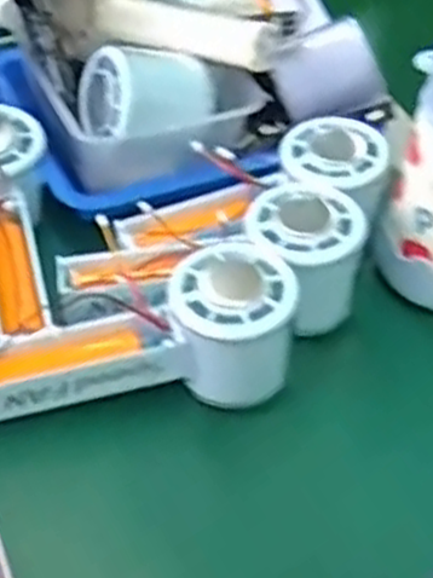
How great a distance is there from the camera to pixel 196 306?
15.94 inches

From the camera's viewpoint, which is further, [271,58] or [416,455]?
[271,58]

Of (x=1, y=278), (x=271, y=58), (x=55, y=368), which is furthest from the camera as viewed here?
(x=271, y=58)

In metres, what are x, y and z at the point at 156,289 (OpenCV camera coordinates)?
(-0.030, 0.000, 0.453)

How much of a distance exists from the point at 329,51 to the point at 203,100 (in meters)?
0.10

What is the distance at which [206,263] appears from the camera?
42.6 centimetres

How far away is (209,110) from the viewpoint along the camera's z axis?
511 millimetres

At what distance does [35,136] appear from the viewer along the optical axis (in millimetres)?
480

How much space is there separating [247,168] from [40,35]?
0.14 metres

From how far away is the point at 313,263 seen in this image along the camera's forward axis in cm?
43.4

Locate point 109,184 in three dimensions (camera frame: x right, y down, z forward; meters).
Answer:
(-0.059, -0.058, 0.505)

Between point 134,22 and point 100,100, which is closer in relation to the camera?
point 100,100

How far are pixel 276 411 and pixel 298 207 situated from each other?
0.10 m

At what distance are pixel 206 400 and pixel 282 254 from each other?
0.08 metres

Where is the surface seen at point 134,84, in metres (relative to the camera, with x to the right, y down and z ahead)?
(-0.043, -0.109, 0.484)

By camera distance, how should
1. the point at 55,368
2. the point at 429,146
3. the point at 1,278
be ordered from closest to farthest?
the point at 55,368 → the point at 429,146 → the point at 1,278

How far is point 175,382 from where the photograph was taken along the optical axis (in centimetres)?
43.1

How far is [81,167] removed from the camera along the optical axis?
0.50m

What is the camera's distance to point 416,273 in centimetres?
48.8

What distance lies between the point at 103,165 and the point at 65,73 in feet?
0.23

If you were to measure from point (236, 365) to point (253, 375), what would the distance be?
1.1 centimetres

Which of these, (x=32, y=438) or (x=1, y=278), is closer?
(x=32, y=438)

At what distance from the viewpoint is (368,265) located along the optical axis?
0.53 m
